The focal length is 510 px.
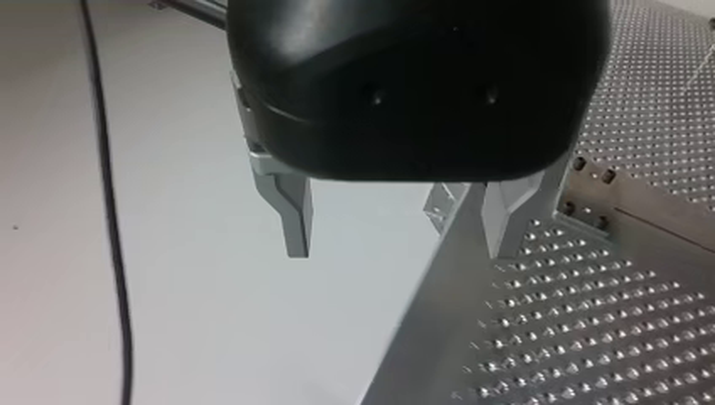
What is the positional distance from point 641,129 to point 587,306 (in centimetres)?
31.3

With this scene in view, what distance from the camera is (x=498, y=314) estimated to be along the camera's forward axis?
36.5cm

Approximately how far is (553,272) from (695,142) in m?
0.34

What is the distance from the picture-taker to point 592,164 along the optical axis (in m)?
0.52

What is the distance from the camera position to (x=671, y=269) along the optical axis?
0.43 m

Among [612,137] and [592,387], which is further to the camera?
[612,137]

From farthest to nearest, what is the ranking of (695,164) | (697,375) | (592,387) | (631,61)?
(631,61) > (695,164) > (697,375) > (592,387)

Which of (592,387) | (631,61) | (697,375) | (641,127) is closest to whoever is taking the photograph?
(592,387)

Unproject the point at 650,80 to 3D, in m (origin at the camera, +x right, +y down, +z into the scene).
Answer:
(0.392, -0.189, 0.704)

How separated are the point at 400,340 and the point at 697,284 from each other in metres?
0.27

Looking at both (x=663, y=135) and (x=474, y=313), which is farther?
(x=663, y=135)

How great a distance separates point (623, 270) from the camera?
422 mm

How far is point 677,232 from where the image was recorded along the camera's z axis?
0.47m

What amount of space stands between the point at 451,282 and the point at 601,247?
0.15 m

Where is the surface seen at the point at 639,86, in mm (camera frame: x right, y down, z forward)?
(367, -174, 682)

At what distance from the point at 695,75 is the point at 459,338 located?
65.0 cm

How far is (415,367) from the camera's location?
323mm

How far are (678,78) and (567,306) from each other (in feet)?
1.71

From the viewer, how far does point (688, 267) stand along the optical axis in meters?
0.44

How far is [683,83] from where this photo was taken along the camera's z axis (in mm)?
720

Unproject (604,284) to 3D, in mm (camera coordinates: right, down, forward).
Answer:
(191, 52, 407)

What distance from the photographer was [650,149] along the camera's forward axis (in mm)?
572

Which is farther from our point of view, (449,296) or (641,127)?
(641,127)
